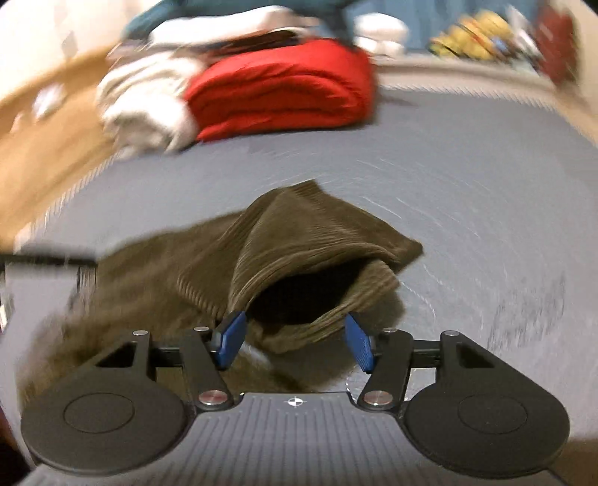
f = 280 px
### Find the depth of the spot at (x=157, y=102). [millimetres]
815mm

### Less than 400mm from the camera: is that where the spot at (x=146, y=120) is?
no

### which one is more distant the spot at (x=416, y=28) or the spot at (x=355, y=44)
the spot at (x=416, y=28)

